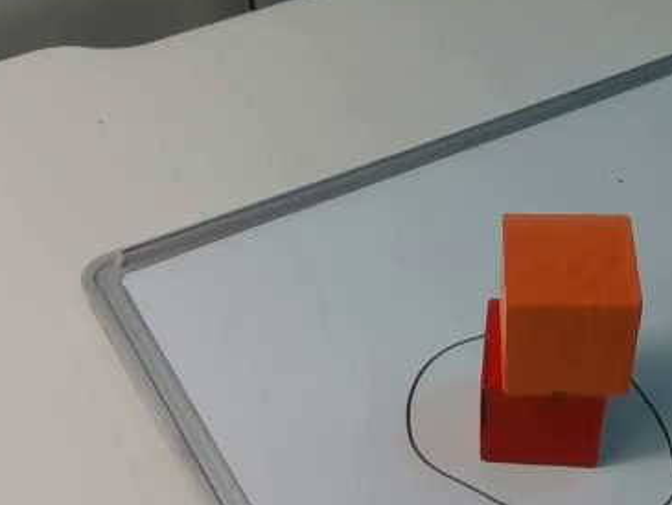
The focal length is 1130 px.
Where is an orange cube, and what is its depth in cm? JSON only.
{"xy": [571, 301], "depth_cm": 40.0}
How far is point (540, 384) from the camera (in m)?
0.431
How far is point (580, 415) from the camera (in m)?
0.452
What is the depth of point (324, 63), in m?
0.699
